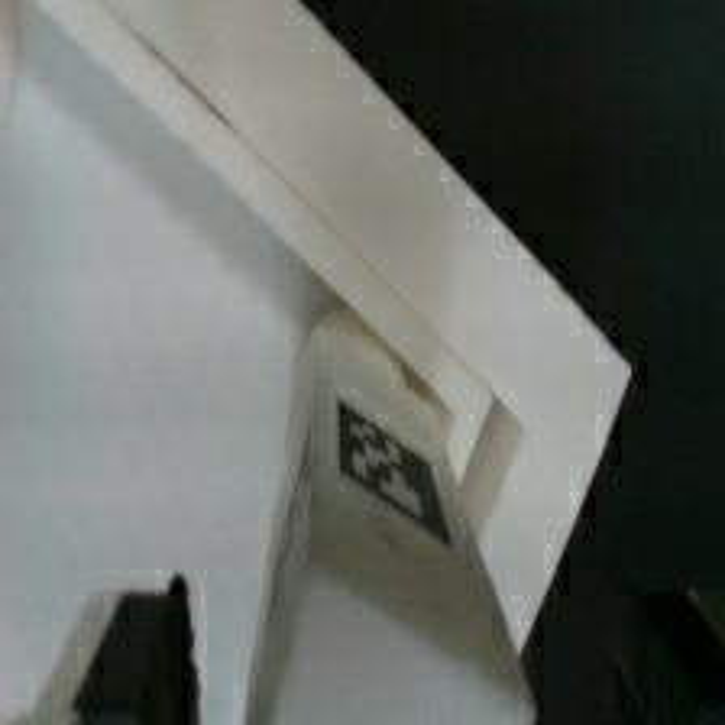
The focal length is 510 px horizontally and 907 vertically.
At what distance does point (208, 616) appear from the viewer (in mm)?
160

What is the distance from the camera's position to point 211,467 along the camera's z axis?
152 mm

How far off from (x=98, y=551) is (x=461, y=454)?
109 mm

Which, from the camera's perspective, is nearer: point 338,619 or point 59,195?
point 338,619

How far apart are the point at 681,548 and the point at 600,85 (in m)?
0.091

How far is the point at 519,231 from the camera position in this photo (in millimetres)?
150

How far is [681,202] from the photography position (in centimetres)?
15.2

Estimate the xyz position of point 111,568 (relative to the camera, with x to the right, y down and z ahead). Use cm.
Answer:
(-7.7, 3.6, 15.5)

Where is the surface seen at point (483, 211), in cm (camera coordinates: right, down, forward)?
(2.7, -1.9, 12.0)

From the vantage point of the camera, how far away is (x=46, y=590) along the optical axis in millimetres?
154

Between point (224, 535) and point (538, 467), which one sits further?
point (224, 535)

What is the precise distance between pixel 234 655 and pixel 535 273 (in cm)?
11.2

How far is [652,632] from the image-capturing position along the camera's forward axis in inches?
2.97

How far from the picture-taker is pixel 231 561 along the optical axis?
15.7 cm

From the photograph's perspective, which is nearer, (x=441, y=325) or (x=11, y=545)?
(x=441, y=325)

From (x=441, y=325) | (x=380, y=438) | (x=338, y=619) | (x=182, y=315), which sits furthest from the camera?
(x=182, y=315)

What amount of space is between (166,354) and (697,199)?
15.8cm

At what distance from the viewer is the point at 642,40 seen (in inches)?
5.70

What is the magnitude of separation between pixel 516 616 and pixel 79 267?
13.0 cm

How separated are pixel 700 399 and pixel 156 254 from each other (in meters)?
0.167

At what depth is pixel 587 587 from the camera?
0.555 ft

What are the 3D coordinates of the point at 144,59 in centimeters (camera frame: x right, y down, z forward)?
(-4.8, -3.6, 11.0)

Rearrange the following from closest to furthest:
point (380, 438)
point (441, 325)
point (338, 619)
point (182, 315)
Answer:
point (338, 619) < point (380, 438) < point (441, 325) < point (182, 315)
